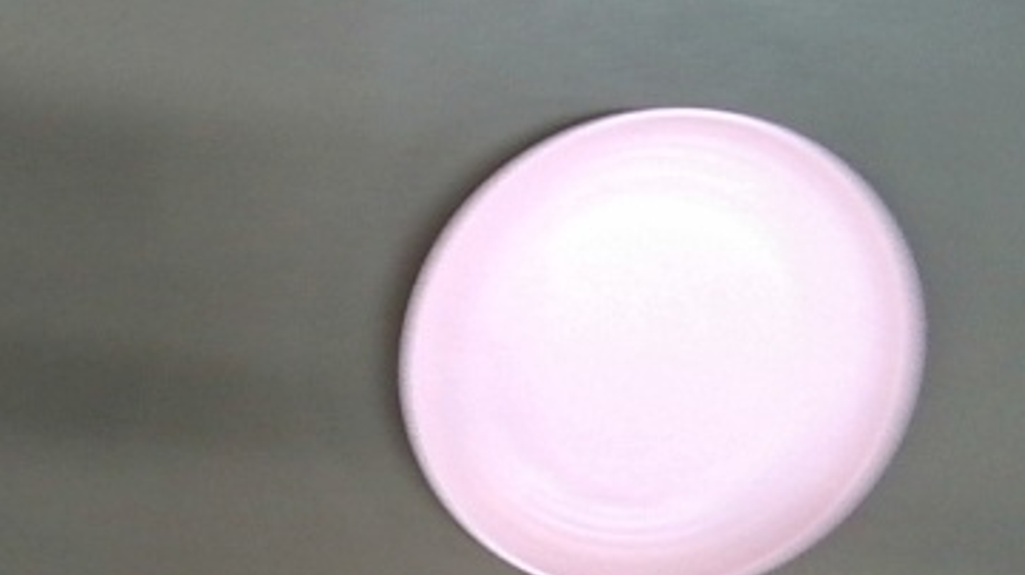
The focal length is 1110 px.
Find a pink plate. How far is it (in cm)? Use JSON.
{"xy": [661, 354], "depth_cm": 44.5}
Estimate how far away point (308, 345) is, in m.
0.452
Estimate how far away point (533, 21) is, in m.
0.409
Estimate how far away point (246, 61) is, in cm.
41.6
